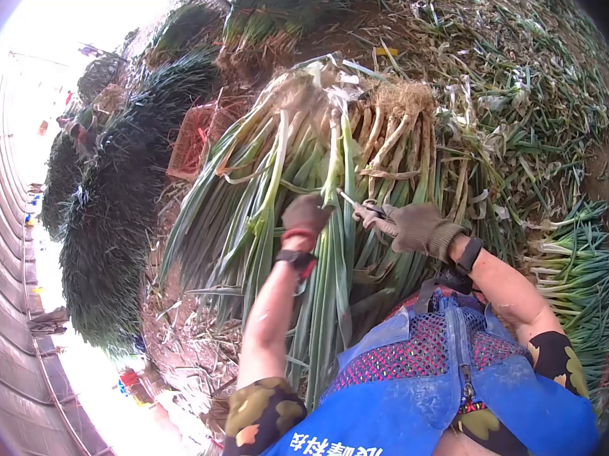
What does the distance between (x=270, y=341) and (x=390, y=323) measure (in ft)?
0.601

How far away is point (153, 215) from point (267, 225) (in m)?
1.766

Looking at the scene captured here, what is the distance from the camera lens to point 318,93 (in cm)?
72.4

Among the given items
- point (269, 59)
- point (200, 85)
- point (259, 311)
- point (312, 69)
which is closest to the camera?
point (259, 311)

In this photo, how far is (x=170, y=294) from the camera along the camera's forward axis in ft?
5.889

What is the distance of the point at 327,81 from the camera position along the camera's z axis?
80.2 cm

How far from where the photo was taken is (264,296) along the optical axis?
376 millimetres

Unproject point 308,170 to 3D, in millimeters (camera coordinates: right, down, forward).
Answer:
(12, -162, 655)

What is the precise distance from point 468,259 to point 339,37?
175.4 centimetres

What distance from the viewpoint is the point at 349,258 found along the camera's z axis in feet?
1.757

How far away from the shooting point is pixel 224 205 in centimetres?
77.6

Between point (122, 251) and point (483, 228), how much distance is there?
8.425 ft

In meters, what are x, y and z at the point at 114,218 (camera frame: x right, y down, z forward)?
(-1.615, -0.093, 1.518)

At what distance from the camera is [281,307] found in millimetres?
377

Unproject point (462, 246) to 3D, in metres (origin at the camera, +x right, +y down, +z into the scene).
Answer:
(0.239, 0.026, 0.296)

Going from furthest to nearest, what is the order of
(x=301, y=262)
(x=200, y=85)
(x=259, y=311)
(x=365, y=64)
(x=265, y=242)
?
(x=200, y=85) → (x=365, y=64) → (x=265, y=242) → (x=301, y=262) → (x=259, y=311)

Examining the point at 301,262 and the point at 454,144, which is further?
the point at 454,144

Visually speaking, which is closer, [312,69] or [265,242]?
[265,242]

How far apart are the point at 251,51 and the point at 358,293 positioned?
1796 mm

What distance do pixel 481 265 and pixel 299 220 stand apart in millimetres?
337

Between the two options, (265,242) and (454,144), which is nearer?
(265,242)

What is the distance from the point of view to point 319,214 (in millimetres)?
461

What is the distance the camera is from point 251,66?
4.856 ft
